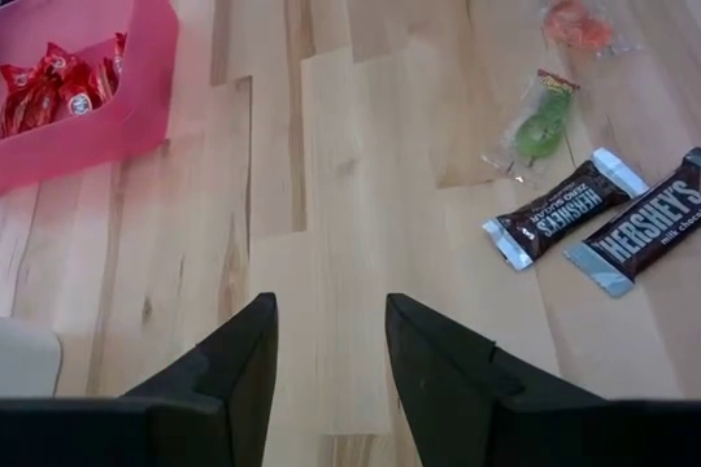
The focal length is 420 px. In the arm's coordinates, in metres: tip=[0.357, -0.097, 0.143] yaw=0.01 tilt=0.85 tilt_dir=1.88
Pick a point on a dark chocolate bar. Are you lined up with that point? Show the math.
Dark chocolate bar: at (664, 215)
Spot straight below the gripper: (397, 379)
Gap right in the image ≈ 0.142 m
Gap up in the image ≈ 0.072 m
Image right, in the arm's axes = (cos(yaw), sin(yaw)) = (cos(0.01), sin(0.01)) = (1.000, 0.010)
Image up, in the arm's axes = (-sin(yaw), cos(yaw)) = (-0.010, 1.000)
Move = gap right · image right + gap up · image up = 0.142 · (1.000, 0.010) + 0.072 · (-0.010, 1.000) = (0.141, 0.073) m
Goal = tip + move = (0.357, -0.097) + (0.141, 0.073) = (0.498, -0.024) m
Length of the move = √(0.141² + 0.073²) = 0.159 m
Lined up (within 0.02 m)? 0.159 ≥ 0.02, so no
